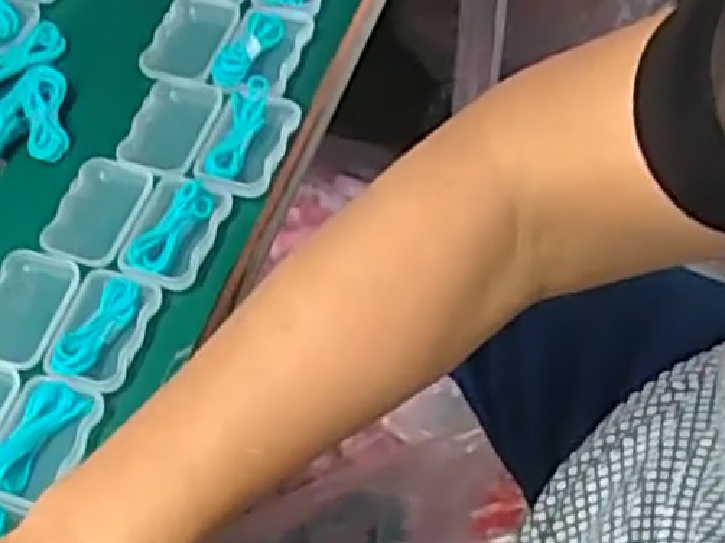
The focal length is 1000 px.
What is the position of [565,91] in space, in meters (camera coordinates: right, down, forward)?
(0.065, -0.057, 0.347)

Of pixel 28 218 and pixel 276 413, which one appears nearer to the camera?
pixel 276 413

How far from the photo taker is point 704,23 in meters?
0.30

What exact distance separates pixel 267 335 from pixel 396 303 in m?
0.04

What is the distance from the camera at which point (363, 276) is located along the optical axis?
1.093ft

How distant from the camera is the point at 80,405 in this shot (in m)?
0.40

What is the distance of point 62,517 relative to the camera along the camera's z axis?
12.06 inches

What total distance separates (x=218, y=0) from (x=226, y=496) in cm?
30.8

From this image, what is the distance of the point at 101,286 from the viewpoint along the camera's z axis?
17.10 inches

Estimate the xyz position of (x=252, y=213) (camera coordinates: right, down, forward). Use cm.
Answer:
(-5.2, -2.6, 46.8)

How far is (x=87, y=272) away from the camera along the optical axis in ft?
1.44

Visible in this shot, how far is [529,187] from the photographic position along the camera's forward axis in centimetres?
33.5

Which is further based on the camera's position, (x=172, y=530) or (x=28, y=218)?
(x=28, y=218)

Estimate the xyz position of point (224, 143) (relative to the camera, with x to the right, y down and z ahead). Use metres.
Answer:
(-0.065, -0.058, 0.472)

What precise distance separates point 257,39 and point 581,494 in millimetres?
275

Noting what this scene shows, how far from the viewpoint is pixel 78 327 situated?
0.42 meters

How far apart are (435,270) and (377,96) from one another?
1.32 meters

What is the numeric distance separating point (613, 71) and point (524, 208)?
49mm

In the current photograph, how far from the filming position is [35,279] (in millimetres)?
442

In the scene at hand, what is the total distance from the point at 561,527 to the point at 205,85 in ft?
0.89
